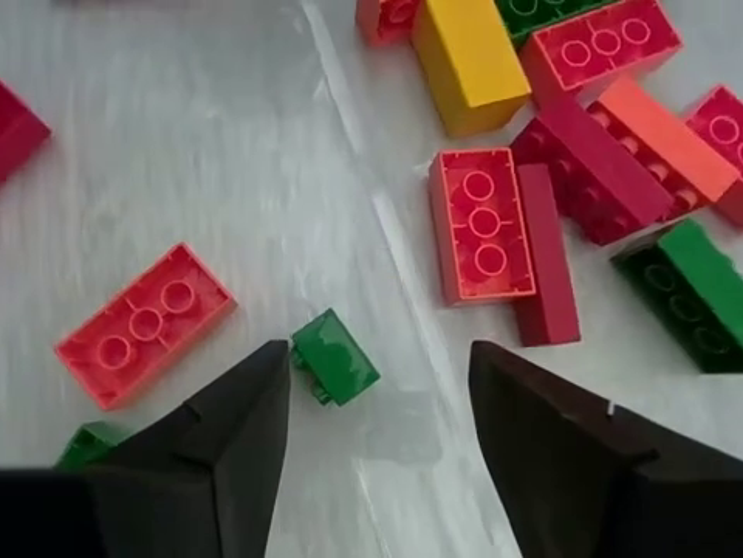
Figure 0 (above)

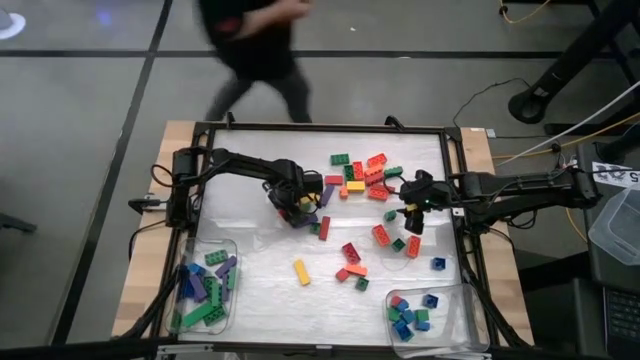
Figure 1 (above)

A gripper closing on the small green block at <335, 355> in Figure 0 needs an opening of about 0.02 metres.
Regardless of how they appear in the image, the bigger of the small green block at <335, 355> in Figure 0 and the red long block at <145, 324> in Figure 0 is the red long block.
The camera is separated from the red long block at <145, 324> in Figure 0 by 0.20 metres.
